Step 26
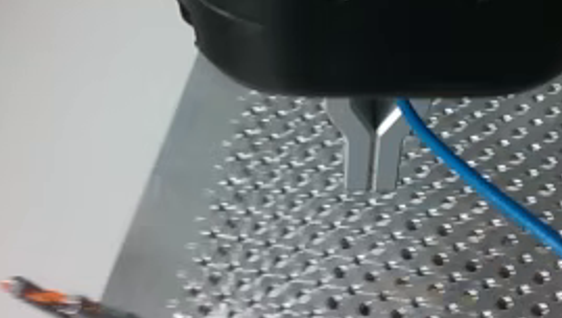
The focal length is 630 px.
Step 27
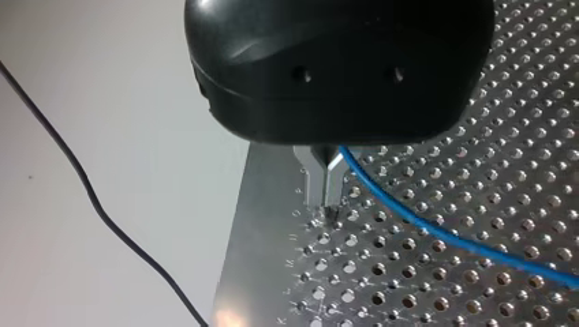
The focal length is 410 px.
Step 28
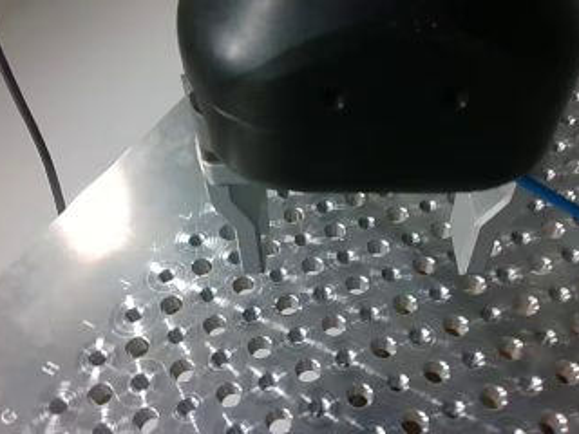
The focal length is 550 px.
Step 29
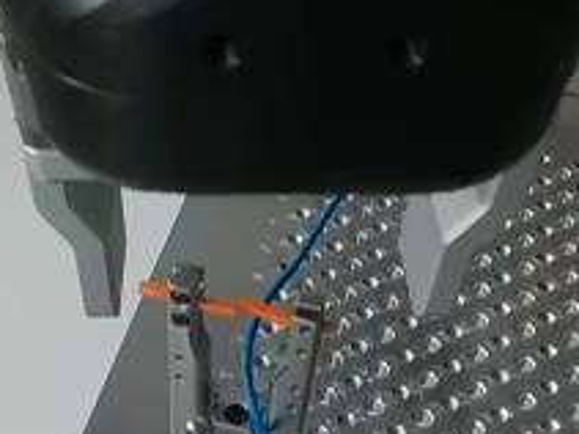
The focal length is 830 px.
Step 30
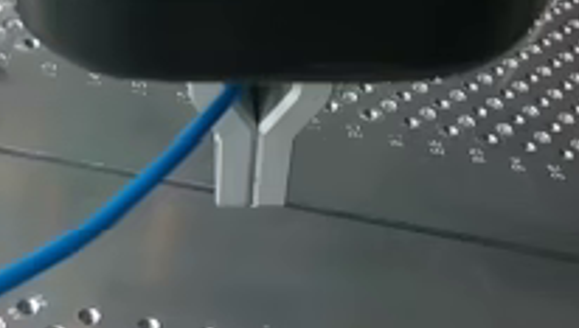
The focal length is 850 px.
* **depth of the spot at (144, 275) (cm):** 29.3
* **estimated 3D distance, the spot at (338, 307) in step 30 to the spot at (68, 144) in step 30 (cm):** 12.0
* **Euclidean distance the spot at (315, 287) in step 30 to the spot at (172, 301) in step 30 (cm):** 5.6
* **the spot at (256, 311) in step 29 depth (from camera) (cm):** 17.1
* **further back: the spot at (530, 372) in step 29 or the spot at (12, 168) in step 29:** spot at (12, 168) in step 29
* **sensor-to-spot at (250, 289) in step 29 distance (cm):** 39.1
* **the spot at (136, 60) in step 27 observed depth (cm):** 45.1
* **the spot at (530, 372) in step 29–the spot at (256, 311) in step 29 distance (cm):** 23.3
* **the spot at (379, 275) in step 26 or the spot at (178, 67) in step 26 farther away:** spot at (178, 67) in step 26
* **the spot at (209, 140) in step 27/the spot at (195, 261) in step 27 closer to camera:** spot at (195, 261) in step 27
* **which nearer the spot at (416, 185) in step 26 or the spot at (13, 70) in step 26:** spot at (416, 185) in step 26
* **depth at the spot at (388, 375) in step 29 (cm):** 36.1
